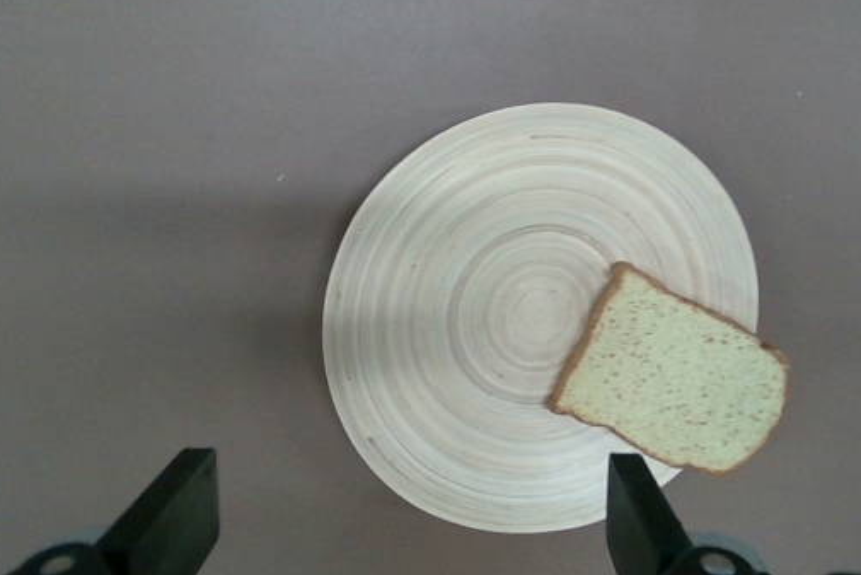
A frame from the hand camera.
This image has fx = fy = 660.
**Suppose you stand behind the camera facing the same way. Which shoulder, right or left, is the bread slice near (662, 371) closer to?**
right

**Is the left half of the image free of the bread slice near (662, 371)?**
yes

